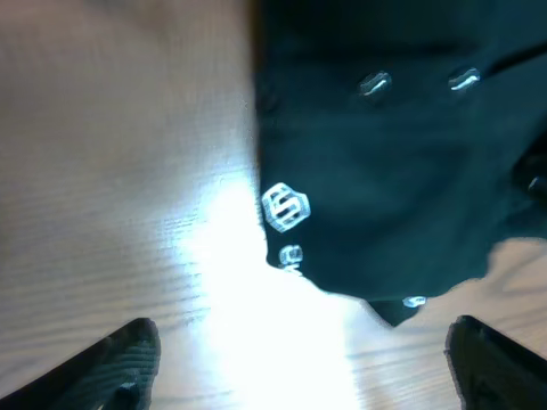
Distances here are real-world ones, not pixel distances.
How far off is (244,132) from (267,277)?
9.3cm

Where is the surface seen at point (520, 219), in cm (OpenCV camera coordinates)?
(15.7, 0.9, 22.1)

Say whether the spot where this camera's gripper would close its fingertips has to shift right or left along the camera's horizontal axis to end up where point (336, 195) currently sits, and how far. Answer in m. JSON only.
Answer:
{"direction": "right", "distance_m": 0.026}

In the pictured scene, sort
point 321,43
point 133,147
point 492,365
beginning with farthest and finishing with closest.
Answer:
point 133,147, point 321,43, point 492,365

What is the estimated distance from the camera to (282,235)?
0.668 ft

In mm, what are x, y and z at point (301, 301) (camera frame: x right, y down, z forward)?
(19, 65, 249)

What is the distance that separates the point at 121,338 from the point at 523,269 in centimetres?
28.7

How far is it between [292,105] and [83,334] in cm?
18.9

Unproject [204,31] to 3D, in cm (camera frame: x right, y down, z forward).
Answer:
(-3.3, -8.4, 18.2)

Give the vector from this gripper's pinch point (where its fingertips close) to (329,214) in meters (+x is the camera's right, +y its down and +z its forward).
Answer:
(0.023, -0.029, 0.101)

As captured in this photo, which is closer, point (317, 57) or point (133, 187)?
point (317, 57)

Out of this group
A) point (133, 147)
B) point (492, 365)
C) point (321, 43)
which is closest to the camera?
point (492, 365)

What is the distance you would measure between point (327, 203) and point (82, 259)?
14.2 centimetres

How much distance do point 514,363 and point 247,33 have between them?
0.175 m

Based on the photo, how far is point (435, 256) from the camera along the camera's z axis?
8.36 inches

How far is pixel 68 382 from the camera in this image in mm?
64

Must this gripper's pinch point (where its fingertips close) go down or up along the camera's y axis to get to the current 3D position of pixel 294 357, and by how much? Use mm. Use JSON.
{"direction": "down", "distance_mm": 76}

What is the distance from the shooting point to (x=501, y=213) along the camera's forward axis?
21.6 centimetres

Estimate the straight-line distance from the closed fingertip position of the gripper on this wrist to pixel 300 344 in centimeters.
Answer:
18.0

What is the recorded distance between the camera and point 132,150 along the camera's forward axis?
0.199m

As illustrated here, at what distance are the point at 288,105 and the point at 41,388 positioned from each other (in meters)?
0.150

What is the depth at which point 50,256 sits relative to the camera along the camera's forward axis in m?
0.216

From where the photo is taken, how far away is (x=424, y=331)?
0.898 feet

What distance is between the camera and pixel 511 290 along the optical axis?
0.884 feet

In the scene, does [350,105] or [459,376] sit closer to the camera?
[459,376]

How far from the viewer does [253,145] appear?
20.5cm

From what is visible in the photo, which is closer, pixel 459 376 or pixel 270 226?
pixel 459 376
